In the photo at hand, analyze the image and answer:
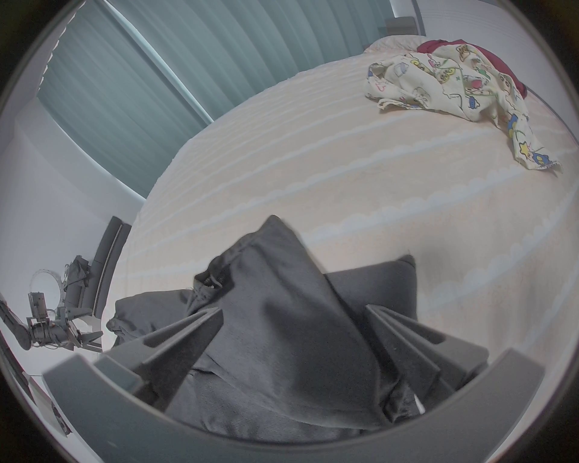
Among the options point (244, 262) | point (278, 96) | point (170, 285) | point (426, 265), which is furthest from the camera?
point (278, 96)

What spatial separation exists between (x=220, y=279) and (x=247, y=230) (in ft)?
0.22

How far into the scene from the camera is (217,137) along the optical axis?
1.755ft

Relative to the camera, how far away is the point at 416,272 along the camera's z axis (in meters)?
0.10

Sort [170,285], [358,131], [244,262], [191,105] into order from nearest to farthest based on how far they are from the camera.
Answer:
1. [244,262]
2. [358,131]
3. [170,285]
4. [191,105]

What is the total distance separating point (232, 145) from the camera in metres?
0.38

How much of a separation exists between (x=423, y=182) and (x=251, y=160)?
0.28 metres

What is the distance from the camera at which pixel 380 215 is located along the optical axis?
12.8 centimetres

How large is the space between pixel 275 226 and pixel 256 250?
0.03 m

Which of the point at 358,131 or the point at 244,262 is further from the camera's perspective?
the point at 358,131

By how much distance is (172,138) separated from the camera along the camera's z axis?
118.2 centimetres

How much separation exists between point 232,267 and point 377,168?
0.632ft

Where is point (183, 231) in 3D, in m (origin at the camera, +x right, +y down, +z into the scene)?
(-0.209, -0.001, 0.273)

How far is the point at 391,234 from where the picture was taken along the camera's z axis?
0.12m

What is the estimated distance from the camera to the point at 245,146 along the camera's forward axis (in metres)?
0.34

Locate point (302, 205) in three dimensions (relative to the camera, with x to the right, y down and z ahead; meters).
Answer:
(0.014, -0.030, 0.173)

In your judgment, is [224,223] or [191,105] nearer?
[224,223]

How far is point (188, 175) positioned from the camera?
1.473ft

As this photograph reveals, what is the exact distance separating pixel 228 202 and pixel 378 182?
216 millimetres

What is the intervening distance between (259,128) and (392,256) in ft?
1.38

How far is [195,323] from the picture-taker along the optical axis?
6.6cm

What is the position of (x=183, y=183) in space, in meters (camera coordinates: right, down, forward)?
(-0.338, -0.155, 0.432)

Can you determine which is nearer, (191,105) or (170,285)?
(170,285)
